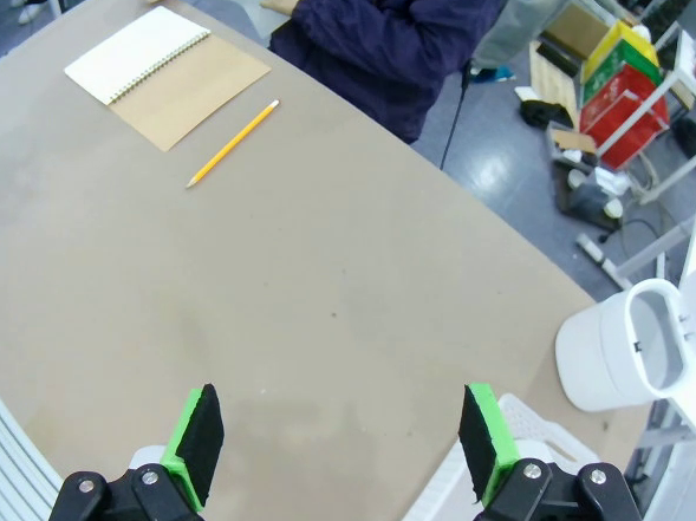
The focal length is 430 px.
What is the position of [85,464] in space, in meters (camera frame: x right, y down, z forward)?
(-0.276, 0.211, 0.356)

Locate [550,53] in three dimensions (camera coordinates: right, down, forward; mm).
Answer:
(1203, -1248, 2176)

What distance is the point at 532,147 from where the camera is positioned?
185.7 cm

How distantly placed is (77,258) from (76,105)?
0.832ft

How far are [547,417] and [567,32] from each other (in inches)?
104.72

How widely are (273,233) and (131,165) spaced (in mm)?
211

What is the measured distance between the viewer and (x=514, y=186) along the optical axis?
1.738 metres

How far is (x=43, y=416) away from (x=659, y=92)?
2226 mm

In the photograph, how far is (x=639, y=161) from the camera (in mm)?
2067

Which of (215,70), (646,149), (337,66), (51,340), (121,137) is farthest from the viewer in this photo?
(646,149)

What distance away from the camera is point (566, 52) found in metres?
2.298

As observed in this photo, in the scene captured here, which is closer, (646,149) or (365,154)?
(365,154)

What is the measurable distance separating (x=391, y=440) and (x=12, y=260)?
0.502 metres

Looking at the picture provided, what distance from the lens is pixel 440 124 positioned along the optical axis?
5.868 ft

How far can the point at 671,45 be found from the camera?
7.279 ft

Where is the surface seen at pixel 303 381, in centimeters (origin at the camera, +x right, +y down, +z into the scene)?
(-4.7, 12.5, 43.5)

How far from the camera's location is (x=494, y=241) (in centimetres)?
54.3

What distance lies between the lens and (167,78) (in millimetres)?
558

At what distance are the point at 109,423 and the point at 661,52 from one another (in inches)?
143.49

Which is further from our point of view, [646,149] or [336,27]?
[646,149]

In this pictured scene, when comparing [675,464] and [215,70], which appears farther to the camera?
[675,464]

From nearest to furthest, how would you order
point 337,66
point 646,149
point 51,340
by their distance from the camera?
point 51,340
point 337,66
point 646,149

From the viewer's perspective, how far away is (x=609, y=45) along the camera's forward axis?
6.693ft
